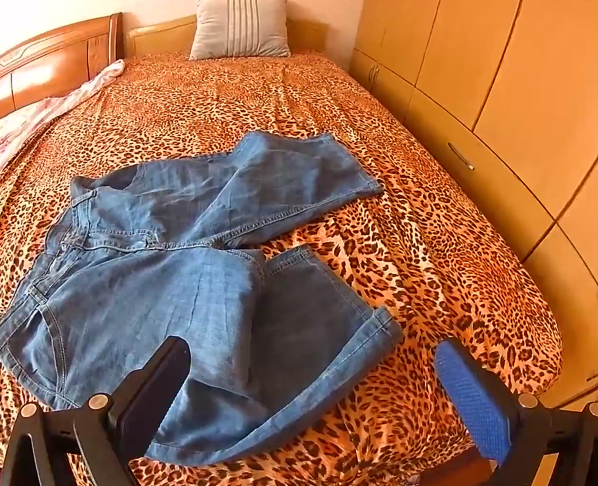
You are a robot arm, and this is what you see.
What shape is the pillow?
Roughly square
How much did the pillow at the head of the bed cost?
I can't tell its price from the photo.
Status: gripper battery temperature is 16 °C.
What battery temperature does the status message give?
16 °C
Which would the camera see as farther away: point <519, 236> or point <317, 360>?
point <519, 236>
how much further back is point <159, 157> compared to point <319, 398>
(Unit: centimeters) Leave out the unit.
29.3
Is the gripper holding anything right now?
No, its jaws are open and nothing is held between them.
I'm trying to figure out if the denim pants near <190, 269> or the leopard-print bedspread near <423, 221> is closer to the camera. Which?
denim pants
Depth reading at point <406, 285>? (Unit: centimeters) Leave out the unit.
38.3
